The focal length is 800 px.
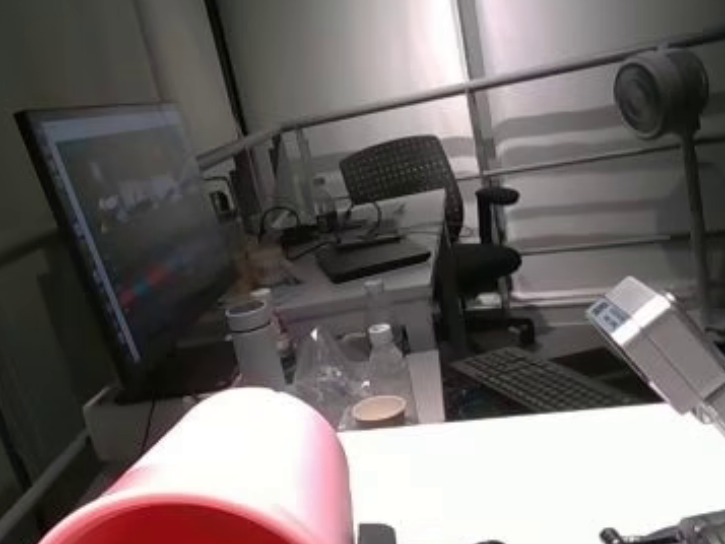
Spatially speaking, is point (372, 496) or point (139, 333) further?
point (139, 333)

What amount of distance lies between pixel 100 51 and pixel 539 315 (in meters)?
2.050

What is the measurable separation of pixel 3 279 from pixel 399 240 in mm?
930

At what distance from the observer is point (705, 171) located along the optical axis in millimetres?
3134

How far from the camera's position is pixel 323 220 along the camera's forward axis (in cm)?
232.4

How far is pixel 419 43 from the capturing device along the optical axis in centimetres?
323.4

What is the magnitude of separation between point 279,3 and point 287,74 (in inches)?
11.11

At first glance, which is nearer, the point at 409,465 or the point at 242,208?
the point at 409,465

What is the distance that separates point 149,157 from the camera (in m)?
1.370

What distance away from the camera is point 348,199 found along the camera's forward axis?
328.5 cm

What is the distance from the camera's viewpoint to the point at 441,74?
3.247m

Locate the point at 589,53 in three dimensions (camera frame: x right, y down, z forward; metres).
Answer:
(0.848, -0.816, 3.108)

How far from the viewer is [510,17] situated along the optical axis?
10.287ft

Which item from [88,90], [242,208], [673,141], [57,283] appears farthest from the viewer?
[673,141]

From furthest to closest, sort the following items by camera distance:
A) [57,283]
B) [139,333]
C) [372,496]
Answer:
[57,283] > [139,333] > [372,496]

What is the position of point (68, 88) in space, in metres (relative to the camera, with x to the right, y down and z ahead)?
(-0.743, -0.462, 1.984)

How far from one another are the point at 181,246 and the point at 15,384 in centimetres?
42.4

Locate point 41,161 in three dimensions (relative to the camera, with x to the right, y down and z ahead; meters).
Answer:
(-0.397, -0.137, 0.966)

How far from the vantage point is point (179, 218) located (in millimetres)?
1439

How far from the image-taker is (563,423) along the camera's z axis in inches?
29.11

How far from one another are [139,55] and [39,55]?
74.8 cm

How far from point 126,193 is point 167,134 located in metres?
0.340
